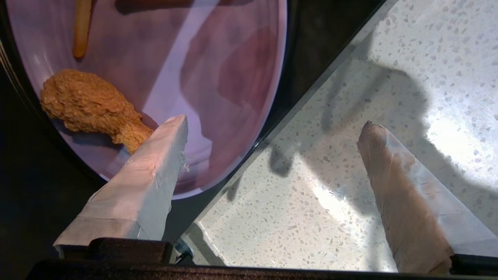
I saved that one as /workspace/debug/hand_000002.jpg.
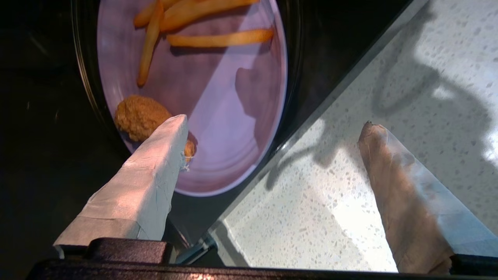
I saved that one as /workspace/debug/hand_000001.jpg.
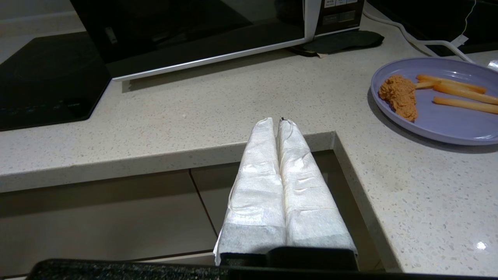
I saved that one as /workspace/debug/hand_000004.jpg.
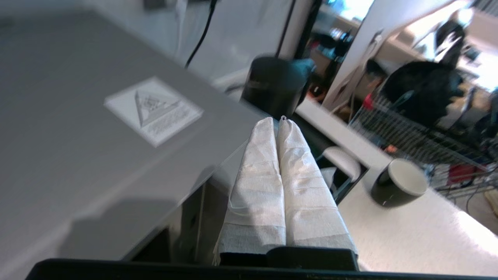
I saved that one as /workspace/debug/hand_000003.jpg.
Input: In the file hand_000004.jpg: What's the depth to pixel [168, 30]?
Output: I'd estimate 39.7 centimetres.
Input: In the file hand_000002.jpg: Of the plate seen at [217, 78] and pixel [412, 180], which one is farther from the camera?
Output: The plate seen at [217, 78], I'd say.
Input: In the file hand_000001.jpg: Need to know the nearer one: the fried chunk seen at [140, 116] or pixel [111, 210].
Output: Pixel [111, 210], by the look of it.
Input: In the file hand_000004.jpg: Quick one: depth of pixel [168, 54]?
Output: Depth: 41.6 centimetres.
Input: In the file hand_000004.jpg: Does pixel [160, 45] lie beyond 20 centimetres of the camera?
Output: Yes
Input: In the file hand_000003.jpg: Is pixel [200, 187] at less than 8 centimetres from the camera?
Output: No
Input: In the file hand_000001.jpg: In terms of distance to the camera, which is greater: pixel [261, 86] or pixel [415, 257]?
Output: Pixel [261, 86] is further.
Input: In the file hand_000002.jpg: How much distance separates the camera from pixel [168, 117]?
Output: The depth is 16.9 centimetres.
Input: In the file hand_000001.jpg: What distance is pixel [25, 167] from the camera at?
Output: It's about 24.8 centimetres away.
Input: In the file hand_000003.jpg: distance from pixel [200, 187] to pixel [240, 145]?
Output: Estimated: 4.8 centimetres.
